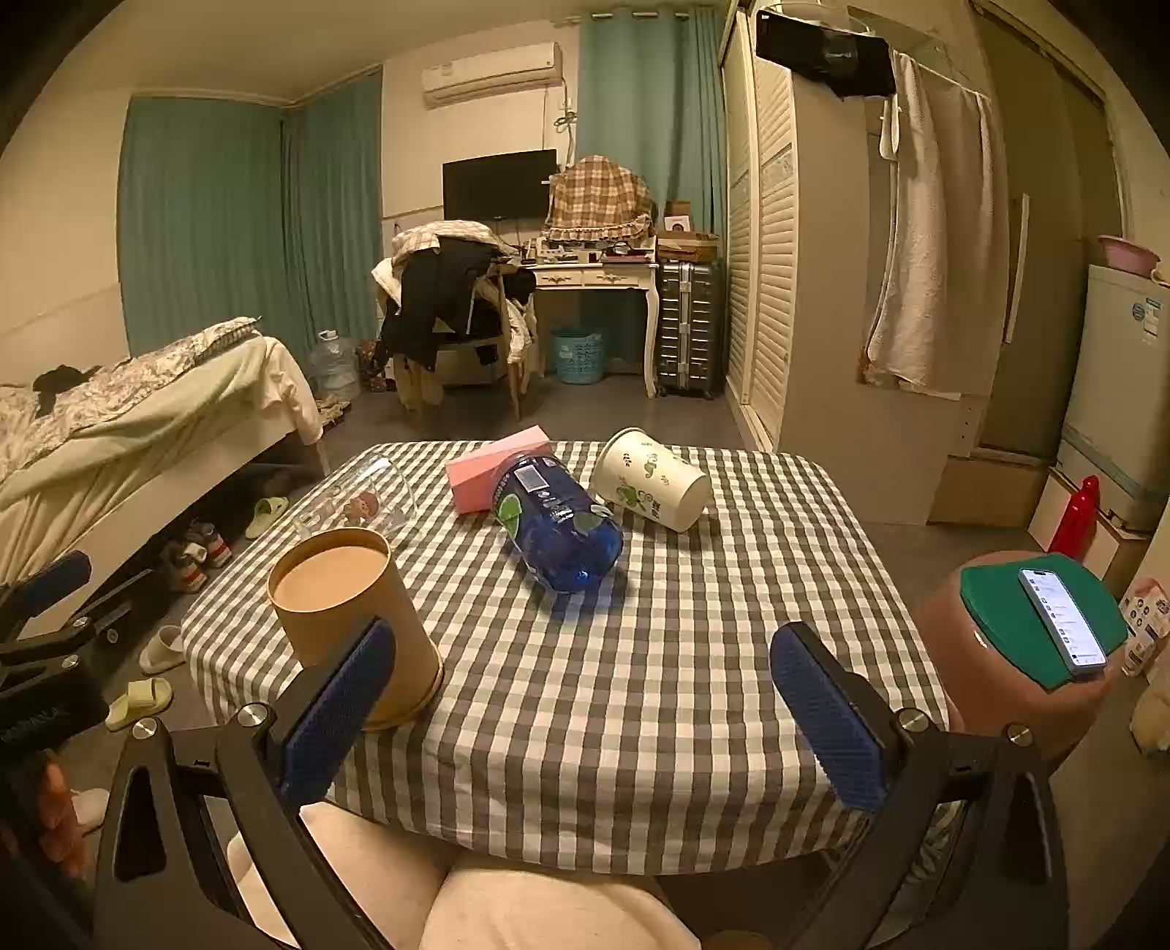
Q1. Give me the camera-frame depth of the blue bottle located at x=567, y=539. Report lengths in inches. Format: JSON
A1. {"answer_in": 11.1}

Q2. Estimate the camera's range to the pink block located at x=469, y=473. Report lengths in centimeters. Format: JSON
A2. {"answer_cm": 37.7}

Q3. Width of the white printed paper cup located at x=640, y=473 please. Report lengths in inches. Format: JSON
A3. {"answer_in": 2.2}

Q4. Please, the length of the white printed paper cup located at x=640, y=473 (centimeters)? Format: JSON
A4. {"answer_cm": 9.5}

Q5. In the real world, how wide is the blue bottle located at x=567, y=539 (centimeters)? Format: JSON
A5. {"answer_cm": 5.9}

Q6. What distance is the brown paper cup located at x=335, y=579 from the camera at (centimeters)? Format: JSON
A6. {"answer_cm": 20.2}

